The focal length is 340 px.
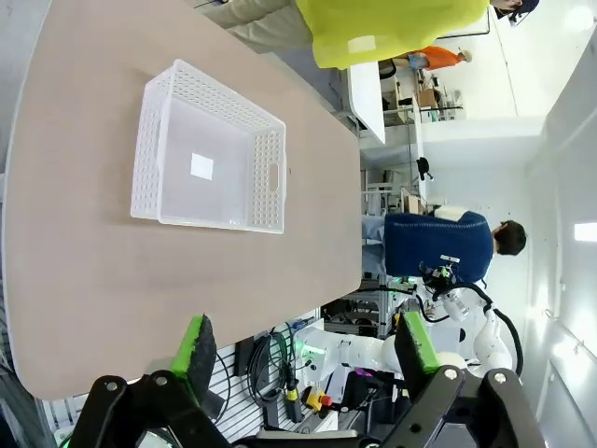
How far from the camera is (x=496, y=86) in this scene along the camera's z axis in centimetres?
381.0

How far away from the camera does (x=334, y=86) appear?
338.9 cm

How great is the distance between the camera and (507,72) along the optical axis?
3.68 metres

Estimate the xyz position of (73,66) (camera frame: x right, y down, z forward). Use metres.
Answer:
(-0.274, -0.197, 0.313)

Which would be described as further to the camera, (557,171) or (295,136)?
(557,171)

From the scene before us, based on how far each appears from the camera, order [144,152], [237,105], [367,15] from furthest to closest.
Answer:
[367,15], [237,105], [144,152]

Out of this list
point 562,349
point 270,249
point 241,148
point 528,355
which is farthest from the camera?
point 528,355

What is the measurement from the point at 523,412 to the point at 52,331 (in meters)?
0.42

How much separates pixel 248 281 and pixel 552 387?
14.024 ft

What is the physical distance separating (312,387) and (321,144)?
2.846 feet

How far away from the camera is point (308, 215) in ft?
2.84

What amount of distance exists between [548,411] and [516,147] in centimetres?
350.8

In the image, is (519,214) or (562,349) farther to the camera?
(519,214)

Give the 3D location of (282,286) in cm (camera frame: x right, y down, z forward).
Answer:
(-3.6, 12.8, 74.8)

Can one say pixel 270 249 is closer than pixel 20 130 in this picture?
No

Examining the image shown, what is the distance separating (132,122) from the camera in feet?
1.33

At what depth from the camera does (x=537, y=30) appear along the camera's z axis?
129.95 inches

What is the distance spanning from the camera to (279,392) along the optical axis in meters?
0.97

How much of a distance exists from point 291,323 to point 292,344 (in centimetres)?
7.2

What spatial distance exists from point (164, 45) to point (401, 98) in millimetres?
4095

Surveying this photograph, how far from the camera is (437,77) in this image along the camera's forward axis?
164.64 inches

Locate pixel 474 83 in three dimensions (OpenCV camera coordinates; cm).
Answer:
(244.8, -201.6, 396.1)

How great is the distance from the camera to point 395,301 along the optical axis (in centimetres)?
278.7
